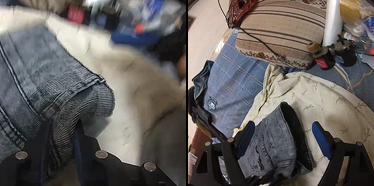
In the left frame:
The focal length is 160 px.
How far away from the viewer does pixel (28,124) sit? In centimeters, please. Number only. 13
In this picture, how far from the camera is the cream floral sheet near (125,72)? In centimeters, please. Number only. 25
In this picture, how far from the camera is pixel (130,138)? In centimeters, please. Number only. 19
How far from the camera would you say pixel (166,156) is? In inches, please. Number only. 7
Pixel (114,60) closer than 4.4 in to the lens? no
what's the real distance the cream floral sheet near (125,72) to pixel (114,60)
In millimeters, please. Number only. 29
